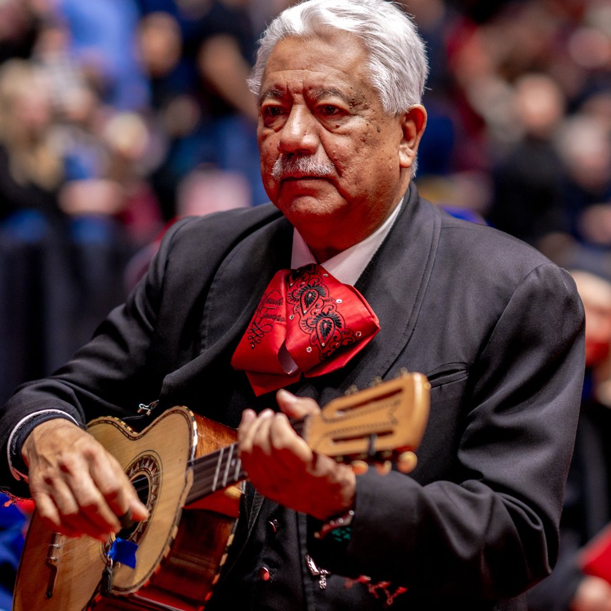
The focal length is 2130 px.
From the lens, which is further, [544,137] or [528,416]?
[544,137]

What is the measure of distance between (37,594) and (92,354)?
2.19ft

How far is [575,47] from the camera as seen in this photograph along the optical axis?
21754 millimetres

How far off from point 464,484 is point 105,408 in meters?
1.47

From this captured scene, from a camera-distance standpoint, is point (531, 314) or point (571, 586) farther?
point (571, 586)

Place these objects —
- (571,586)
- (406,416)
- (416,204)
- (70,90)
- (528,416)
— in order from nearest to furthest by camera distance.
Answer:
(406,416) < (528,416) < (416,204) < (571,586) < (70,90)

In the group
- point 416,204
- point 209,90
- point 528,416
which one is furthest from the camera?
point 209,90

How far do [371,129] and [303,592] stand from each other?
104cm

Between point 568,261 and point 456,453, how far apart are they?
5.20 metres

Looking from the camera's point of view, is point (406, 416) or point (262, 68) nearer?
point (406, 416)

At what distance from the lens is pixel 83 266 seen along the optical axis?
11.5 meters

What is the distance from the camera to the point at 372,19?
476cm

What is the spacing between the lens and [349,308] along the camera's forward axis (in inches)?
185

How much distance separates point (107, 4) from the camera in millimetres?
15671

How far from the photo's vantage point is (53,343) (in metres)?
11.0

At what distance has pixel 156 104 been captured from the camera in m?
16.4

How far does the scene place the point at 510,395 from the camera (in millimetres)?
4370

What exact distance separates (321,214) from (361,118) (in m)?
0.23

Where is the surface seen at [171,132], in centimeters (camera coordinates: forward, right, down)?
(1571, -99, -128)

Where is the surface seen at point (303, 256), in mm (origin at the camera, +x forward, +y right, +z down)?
(5179, -5, -118)

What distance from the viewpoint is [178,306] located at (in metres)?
5.34

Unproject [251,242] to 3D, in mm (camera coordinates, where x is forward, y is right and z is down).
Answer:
(5432, -137, -161)

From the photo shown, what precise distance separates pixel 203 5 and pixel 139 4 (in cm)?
51
